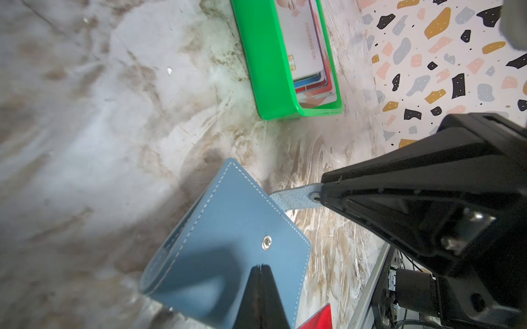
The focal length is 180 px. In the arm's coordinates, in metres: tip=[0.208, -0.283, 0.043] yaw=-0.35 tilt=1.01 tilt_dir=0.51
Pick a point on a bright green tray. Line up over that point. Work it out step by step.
Bright green tray: at (257, 15)
Going straight down, the gripper lands at: (226, 265)
Offset right in the picture ~ -0.003 m
Offset up in the picture ~ 0.154 m
Picture right, in the arm's axes = (cos(yaw), sin(yaw)) = (cos(-0.35), sin(-0.35)) = (0.939, -0.343)
Picture up, in the arm's axes = (-sin(yaw), cos(yaw)) = (0.343, 0.939)
Move = offset right * picture right + offset up * picture up = -0.003 * (0.939, -0.343) + 0.154 * (0.343, 0.939) = (0.050, 0.146) m
Target = tip + move = (0.208, -0.283) + (0.050, 0.146) = (0.258, -0.137) m
Length of the move = sqrt(0.050**2 + 0.146**2) = 0.154 m
Lined up before moving (within 0.02 m)? 0.154 >= 0.02, so no
